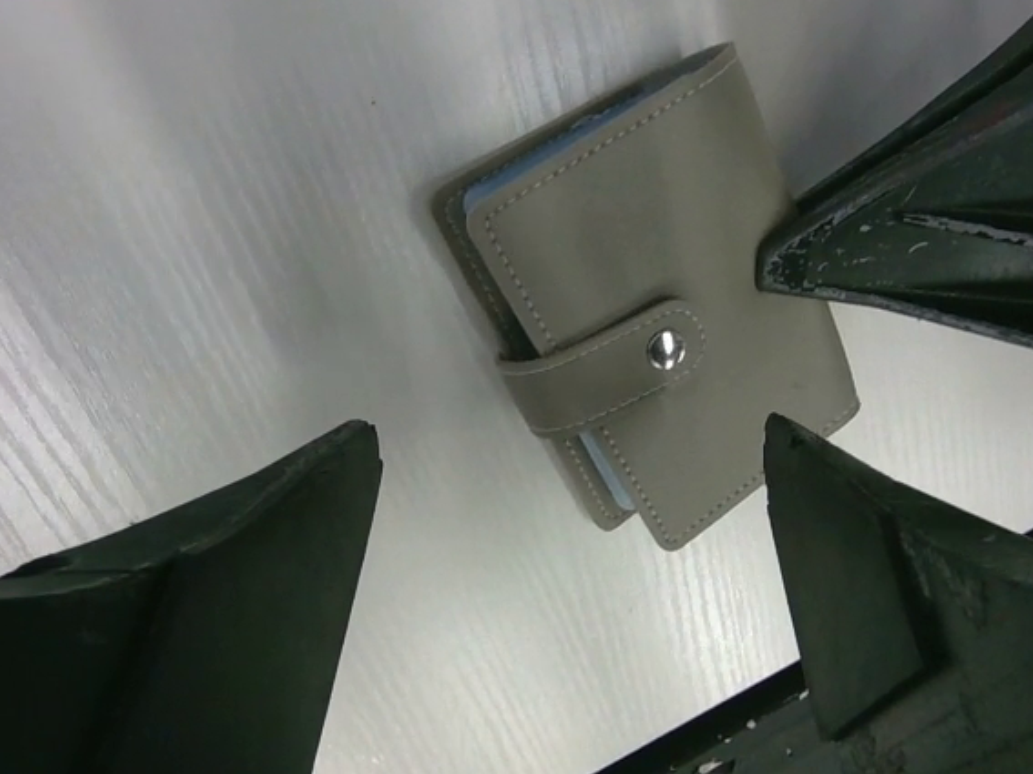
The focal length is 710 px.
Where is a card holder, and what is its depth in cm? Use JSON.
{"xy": [603, 235], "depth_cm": 15.9}
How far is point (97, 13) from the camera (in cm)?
13.1
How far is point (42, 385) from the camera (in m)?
0.144
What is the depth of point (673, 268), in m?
0.167
